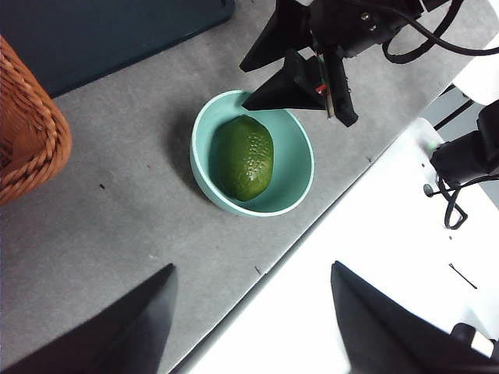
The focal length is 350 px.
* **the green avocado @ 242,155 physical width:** 0.060 m
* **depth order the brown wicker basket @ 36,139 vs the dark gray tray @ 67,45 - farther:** the dark gray tray
